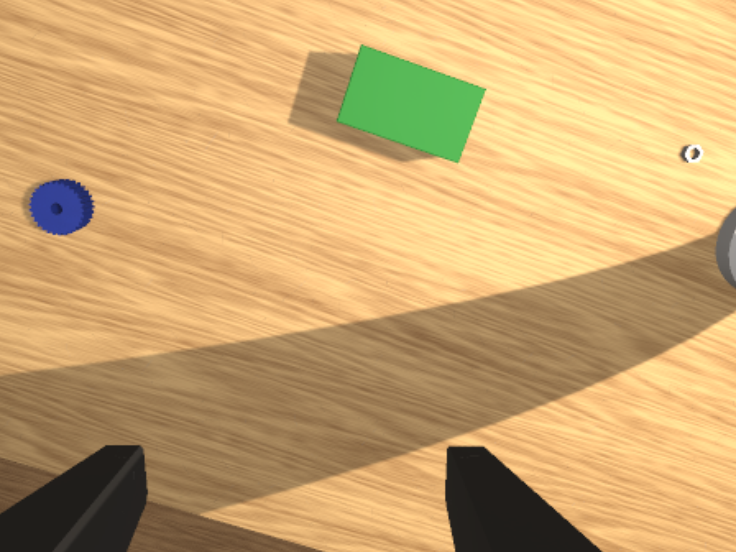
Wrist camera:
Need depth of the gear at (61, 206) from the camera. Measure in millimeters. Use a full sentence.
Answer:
Measured from the camera, the gear at (61, 206) is 436 millimetres away.
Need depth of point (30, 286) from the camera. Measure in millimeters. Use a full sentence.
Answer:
Measured from the camera, point (30, 286) is 472 millimetres away.
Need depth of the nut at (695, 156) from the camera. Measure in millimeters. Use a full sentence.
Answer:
Measured from the camera, the nut at (695, 156) is 463 millimetres away.
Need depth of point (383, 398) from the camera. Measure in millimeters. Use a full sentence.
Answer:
Measured from the camera, point (383, 398) is 512 millimetres away.
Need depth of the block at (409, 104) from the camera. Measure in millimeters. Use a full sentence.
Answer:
Measured from the camera, the block at (409, 104) is 384 millimetres away.
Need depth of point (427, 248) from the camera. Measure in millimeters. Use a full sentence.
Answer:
Measured from the camera, point (427, 248) is 478 millimetres away.
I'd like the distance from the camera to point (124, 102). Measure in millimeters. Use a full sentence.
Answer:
Seen from the camera, point (124, 102) lies at a depth of 437 millimetres.
